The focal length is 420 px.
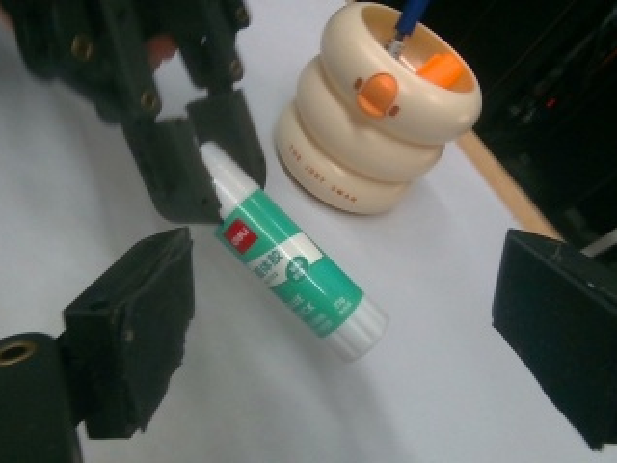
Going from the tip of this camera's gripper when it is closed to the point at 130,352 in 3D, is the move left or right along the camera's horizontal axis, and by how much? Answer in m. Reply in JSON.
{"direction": "left", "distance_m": 0.035}

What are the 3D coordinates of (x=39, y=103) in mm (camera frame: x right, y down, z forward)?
(-143, -68, 219)

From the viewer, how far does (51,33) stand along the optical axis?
110 millimetres

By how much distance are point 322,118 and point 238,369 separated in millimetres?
140

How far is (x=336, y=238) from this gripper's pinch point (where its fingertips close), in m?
0.149

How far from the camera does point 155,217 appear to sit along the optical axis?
8.28 inches

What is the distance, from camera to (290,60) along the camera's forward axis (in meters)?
0.367

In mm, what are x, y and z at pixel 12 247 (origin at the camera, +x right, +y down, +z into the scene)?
(-123, 7, 171)

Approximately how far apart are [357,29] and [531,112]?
1.797m

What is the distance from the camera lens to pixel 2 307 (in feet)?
0.514

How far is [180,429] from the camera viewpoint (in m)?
0.160

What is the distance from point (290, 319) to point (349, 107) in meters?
0.117

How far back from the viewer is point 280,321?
8.20 inches

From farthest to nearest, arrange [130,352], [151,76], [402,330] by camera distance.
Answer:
1. [402,330]
2. [151,76]
3. [130,352]

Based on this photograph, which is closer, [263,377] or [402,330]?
[263,377]

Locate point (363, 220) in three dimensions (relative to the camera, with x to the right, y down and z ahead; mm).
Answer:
(37, -7, 283)

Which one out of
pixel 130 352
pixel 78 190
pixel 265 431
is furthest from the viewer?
pixel 78 190

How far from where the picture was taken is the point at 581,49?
1690mm

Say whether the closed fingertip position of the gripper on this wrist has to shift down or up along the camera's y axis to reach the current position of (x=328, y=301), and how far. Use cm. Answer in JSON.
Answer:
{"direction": "down", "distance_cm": 1.9}

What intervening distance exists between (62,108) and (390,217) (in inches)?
8.41

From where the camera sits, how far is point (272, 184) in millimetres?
264

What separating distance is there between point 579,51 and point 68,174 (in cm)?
204.3

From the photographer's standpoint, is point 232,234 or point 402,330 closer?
point 232,234

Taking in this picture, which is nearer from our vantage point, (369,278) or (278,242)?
(278,242)

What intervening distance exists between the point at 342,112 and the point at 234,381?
0.147 meters

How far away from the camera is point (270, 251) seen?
149 mm

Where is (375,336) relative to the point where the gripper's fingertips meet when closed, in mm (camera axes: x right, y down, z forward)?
(17, 32, 40)
